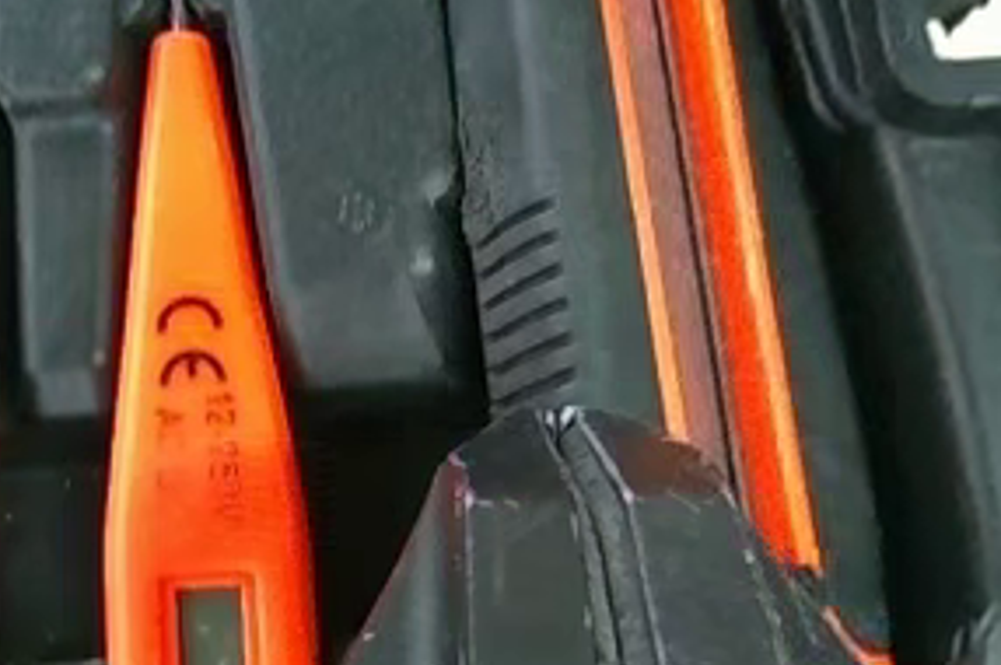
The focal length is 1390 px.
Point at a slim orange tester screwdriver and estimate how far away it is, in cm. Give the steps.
Pixel: (211, 582)
Edge pixels: (105, 519), (301, 511)
Size in the image = sqrt((301 - 105)^2 + (519 - 511)^2) = 196 px
Actual size ≈ 1.6 cm
Depth = focal length * actual size / size in the image = 1390 * 1.6 / 196 = 11.3 cm
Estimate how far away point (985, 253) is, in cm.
11.9
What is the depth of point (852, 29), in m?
0.124
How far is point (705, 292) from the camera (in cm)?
11.9
